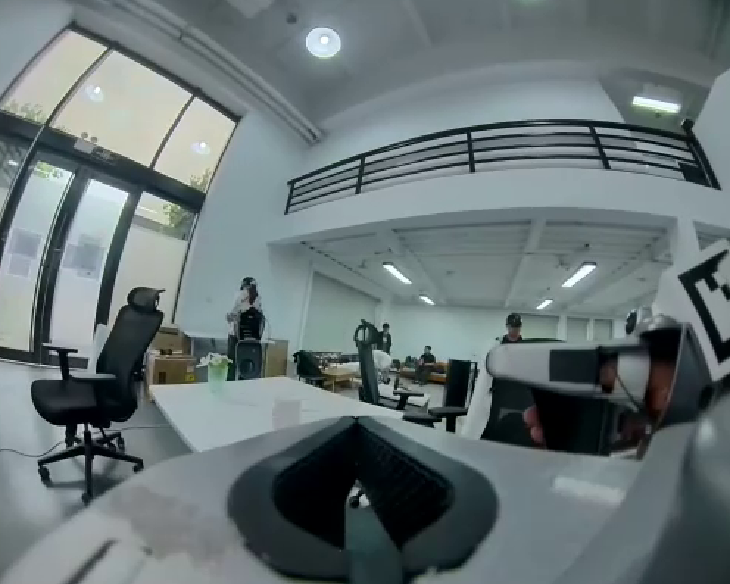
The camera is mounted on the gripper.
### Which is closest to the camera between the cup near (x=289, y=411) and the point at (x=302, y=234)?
The cup near (x=289, y=411)

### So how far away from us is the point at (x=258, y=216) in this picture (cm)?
Approximately 338 cm

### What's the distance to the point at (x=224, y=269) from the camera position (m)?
Approximately 2.94 m

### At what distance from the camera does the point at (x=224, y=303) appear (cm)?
Approximately 294 cm

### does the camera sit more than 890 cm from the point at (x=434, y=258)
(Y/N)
N

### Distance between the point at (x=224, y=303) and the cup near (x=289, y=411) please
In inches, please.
Approximately 120 in

